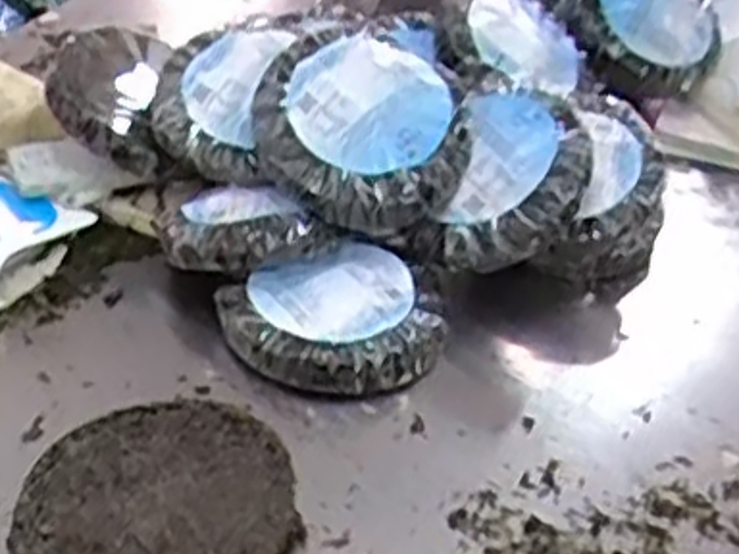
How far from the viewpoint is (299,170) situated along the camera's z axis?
3.214 ft

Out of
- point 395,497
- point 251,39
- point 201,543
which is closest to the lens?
point 201,543

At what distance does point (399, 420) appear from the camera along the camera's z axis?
0.919 meters

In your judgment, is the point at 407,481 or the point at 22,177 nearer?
the point at 407,481

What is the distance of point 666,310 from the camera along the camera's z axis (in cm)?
105.5

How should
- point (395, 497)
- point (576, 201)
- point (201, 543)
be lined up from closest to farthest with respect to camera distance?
1. point (201, 543)
2. point (395, 497)
3. point (576, 201)

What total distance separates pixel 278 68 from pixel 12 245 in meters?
0.291

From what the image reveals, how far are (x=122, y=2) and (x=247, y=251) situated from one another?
72.2 cm

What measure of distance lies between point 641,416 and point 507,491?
0.488 ft

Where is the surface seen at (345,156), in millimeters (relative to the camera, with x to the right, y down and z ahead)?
(-21, -105, 966)

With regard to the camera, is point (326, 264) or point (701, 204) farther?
point (701, 204)

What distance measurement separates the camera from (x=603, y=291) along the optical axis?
1.066 m

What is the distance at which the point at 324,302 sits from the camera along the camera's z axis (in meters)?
0.947

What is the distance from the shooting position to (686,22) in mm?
1255

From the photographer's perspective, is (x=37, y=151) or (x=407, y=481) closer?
(x=407, y=481)

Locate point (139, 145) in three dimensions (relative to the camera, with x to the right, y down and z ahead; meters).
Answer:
(-0.219, -0.125, 1.045)

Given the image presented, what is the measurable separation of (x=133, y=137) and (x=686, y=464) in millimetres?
575

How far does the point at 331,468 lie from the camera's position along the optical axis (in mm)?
875

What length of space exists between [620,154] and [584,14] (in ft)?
0.958

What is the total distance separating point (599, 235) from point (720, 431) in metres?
0.204

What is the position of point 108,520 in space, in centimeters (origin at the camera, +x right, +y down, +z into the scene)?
(-18.2, 17.0, 76.6)

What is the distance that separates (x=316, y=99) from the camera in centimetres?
97.8

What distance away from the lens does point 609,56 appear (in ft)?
4.062
